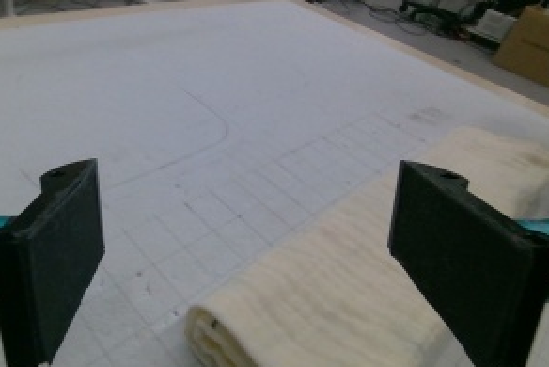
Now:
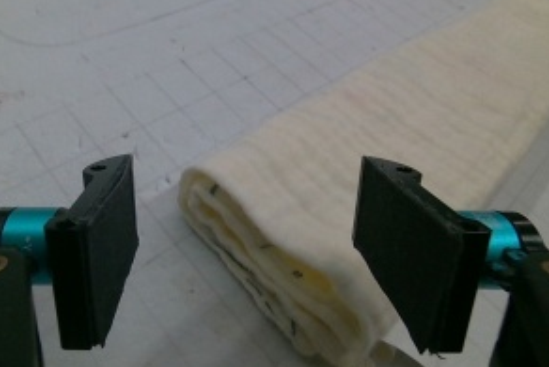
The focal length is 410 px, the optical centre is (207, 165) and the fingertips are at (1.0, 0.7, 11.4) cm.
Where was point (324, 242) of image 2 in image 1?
out of view
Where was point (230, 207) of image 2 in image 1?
[228, 340]
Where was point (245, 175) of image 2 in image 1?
[239, 311]
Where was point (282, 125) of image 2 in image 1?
[270, 261]
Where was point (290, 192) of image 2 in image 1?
[278, 323]
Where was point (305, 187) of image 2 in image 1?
[291, 318]
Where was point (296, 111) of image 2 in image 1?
[280, 249]
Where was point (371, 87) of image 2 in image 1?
[345, 222]
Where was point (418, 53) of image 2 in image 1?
[382, 189]
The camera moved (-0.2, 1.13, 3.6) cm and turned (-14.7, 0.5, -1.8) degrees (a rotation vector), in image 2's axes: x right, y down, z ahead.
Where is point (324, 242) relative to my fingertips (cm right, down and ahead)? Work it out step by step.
In image 1: out of view, so can't triangulate
Estimated depth: about 11.6 cm
Right of the camera = (x - centre x) * depth / focal length = (324 - 207) * 11.6 / 410 = 3.3 cm
Down from the camera = (y - centre y) * depth / focal length = (242 - 165) * 11.6 / 410 = 2.2 cm
From the fingertips = (right, down, depth) - fingertips = (3.3, 2.2, 11.6) - (1.0, 0.7, 11.4) = (2.3, 1.5, 0.2) cm
Would the fingertips close on that exact spot? maybe
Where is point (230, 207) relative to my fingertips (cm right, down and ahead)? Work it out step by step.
In image 1: (228, 340)
Lens distortion: small
Without the rotation = (228, 340) rotated by (14.7, -0.5, 1.8) degrees = (220, 226)
Shift in y = 226 - 207 = 19 px
Pixels from centre = 226 - 165 = 61 px
Depth = (focal length * move down - pixels from centre * move ahead) / shift = (410 * 1.13 - 61 * 3.6) / 19 = (463.3 - 219.6) / 19 = 243.7 / 19 = 12.8 cm
Right of the camera = (x - centre x) * depth / focal length = (230 - 207) * 12.8 / 410 = 0.7 cm
Down from the camera = (y - centre y) * depth / focal length = (207 - 165) * 12.8 / 410 = 1.3 cm
From the fingertips = (right, down, depth) - fingertips = (0.7, 1.3, 12.8) - (1.0, 0.7, 11.4) = (-0.3, 0.6, 1.4) cm
Would the fingertips close on that exact spot? maybe
